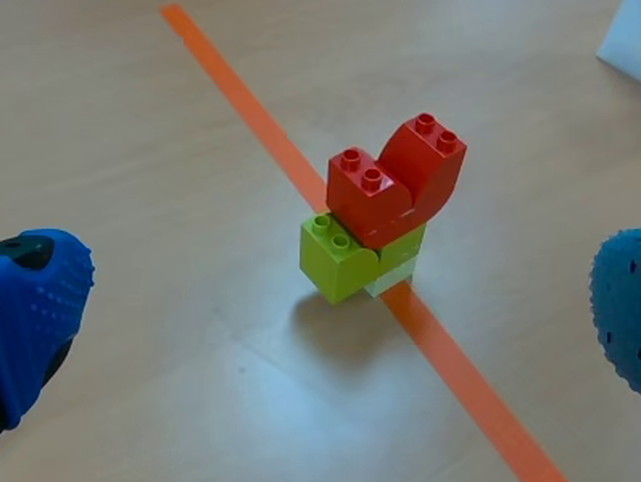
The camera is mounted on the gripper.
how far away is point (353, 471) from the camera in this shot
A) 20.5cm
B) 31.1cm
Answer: B) 31.1cm
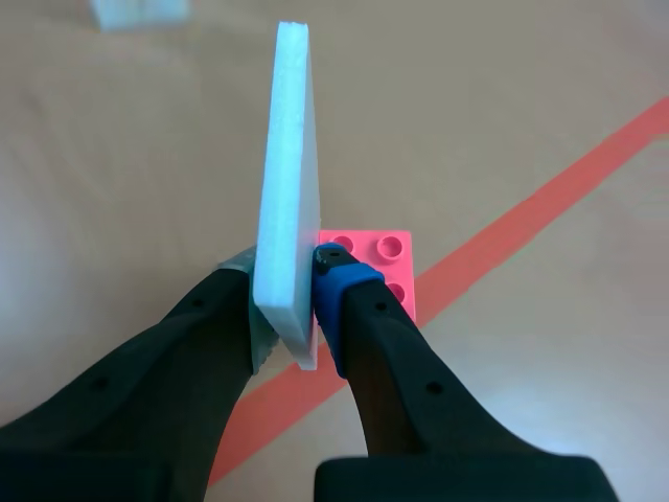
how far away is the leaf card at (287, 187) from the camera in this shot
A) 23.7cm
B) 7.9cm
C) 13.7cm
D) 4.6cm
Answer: B) 7.9cm
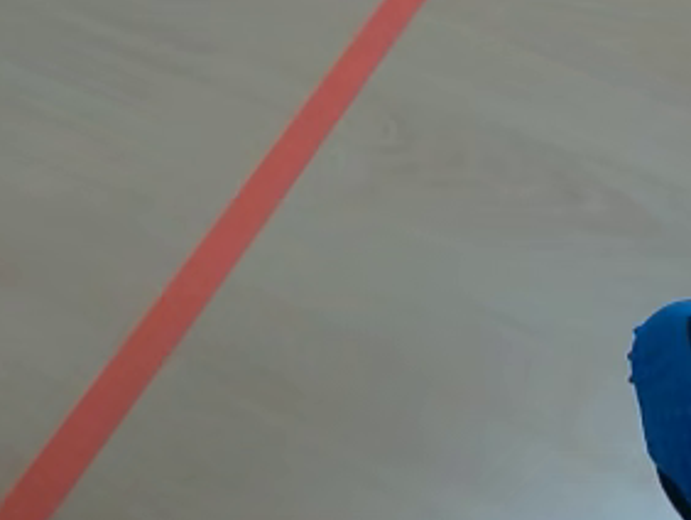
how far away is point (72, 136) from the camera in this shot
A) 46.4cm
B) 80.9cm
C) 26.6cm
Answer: A) 46.4cm
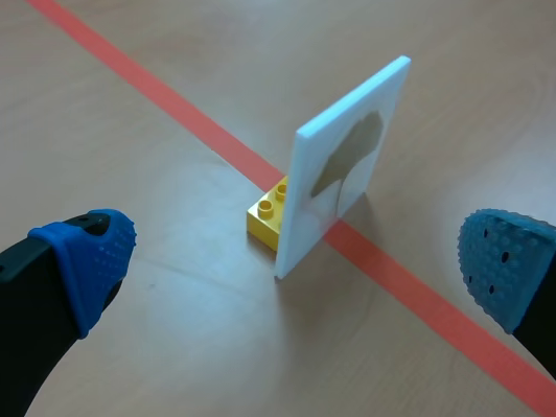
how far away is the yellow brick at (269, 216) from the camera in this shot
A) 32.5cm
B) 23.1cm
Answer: B) 23.1cm
